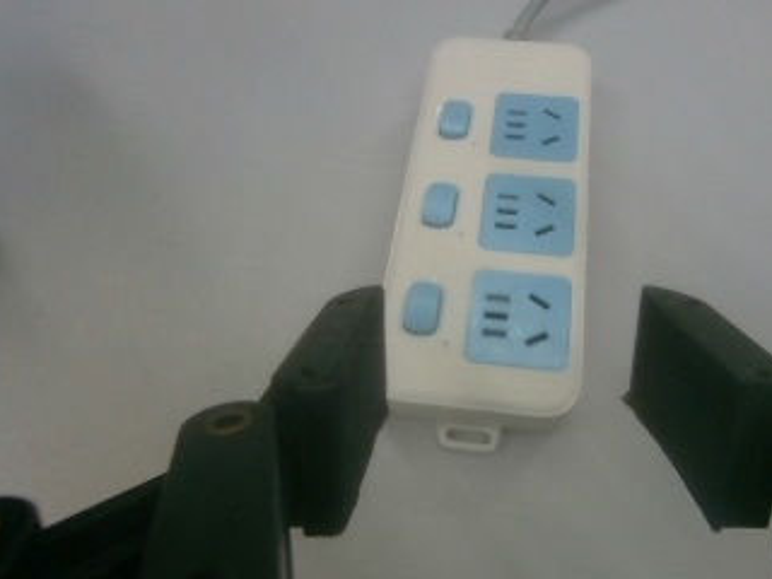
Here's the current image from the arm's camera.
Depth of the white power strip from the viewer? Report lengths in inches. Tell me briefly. Maybe 7.3 inches.
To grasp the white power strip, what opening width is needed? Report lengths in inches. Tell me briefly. Probably around 2.7 inches.
